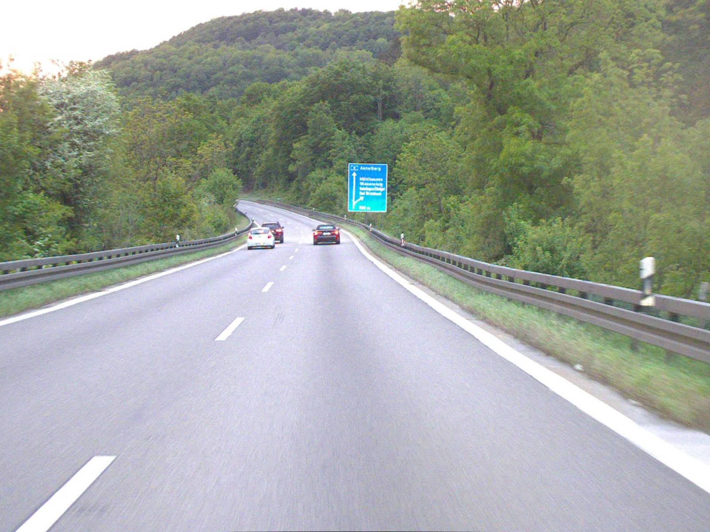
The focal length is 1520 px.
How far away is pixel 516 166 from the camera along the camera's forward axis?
74566 mm

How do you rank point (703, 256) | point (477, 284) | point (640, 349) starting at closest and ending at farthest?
point (640, 349)
point (477, 284)
point (703, 256)

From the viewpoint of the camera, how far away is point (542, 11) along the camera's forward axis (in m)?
76.6

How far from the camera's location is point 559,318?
22.6 metres

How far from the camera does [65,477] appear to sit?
31.9 ft

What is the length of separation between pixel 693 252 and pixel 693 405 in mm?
32632

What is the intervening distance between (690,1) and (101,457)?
34.3m

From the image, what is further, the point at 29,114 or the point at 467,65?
the point at 467,65

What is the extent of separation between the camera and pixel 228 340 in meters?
22.4

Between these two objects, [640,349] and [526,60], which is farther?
[526,60]

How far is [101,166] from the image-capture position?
61.5 metres

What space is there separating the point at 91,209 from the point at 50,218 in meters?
11.1

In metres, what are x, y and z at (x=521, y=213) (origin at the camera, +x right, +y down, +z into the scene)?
(8.20, -2.56, 75.17)

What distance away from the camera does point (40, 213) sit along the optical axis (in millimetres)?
52041

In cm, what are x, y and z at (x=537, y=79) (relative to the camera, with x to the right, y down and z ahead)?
(900, -918, 7515)

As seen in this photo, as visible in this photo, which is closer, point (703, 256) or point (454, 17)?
point (703, 256)

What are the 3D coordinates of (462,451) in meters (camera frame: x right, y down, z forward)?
(0.78, 1.34, 11.10)

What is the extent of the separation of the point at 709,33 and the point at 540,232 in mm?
30947

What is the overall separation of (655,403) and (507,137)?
6344 cm

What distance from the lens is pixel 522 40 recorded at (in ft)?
251

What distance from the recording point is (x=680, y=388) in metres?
13.9

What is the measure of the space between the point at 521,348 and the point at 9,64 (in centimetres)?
3725

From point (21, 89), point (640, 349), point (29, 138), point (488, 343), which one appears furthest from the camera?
point (21, 89)
